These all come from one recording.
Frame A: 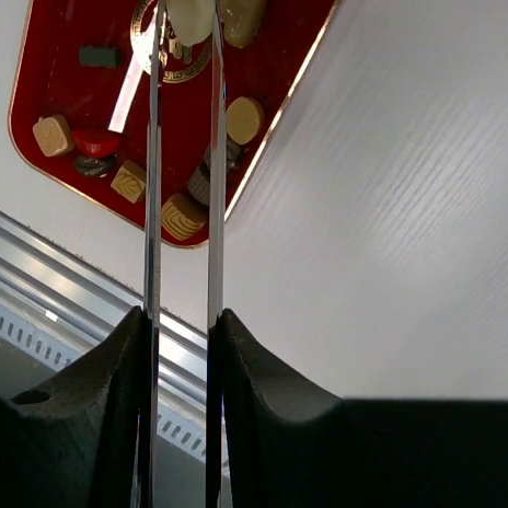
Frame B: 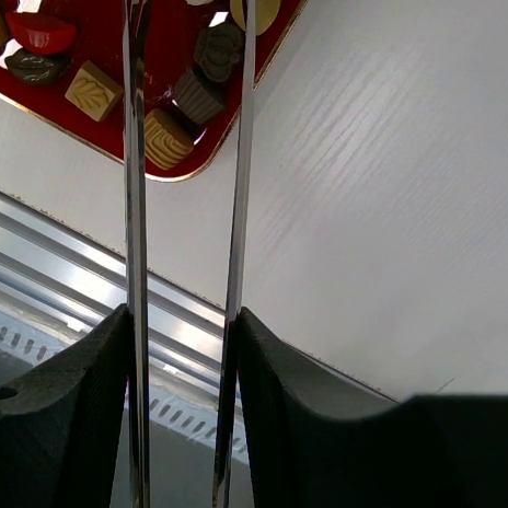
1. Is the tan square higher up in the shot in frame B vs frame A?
yes
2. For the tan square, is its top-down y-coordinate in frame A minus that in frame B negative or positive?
positive
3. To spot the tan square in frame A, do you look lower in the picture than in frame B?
yes
